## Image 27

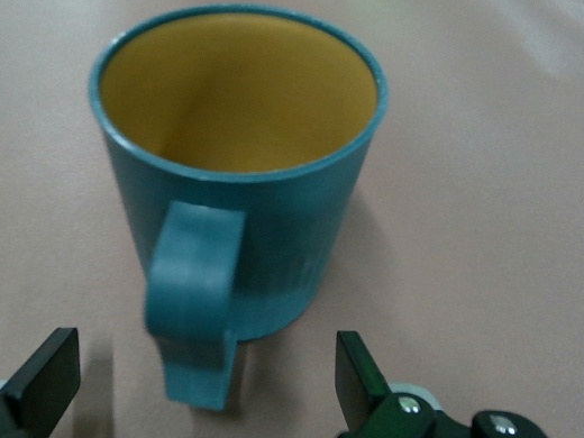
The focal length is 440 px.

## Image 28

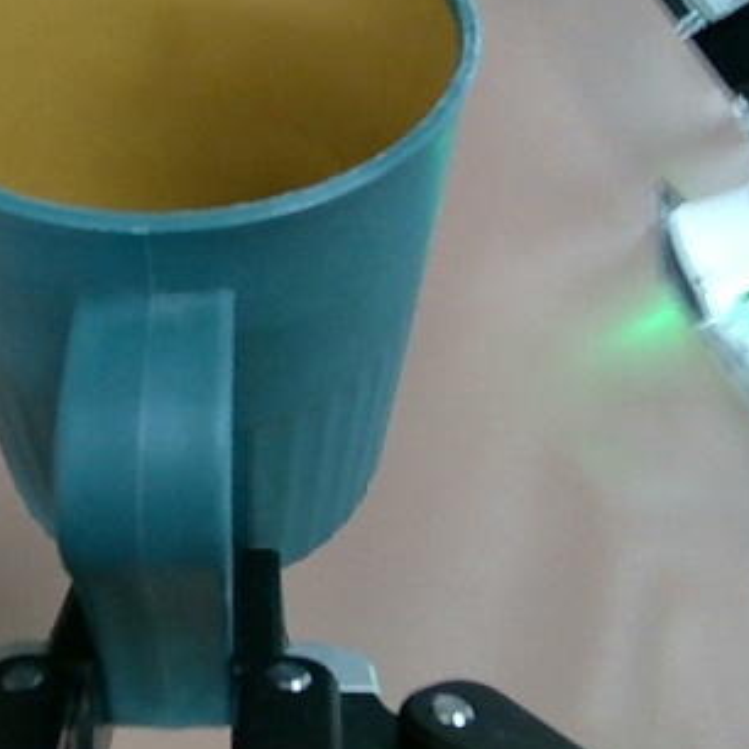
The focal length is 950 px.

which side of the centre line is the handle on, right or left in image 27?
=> left
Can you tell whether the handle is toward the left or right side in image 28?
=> left
